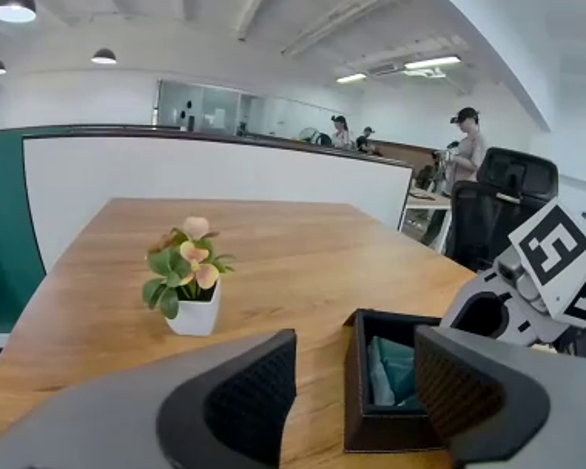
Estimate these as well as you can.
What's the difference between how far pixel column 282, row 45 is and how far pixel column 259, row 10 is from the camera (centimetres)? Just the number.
124
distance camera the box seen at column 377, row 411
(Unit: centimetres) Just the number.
15
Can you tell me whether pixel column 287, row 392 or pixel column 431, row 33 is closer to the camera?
pixel column 287, row 392
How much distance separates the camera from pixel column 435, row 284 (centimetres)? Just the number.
49
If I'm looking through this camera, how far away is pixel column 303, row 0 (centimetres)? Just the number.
299
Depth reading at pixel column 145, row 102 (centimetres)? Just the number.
485
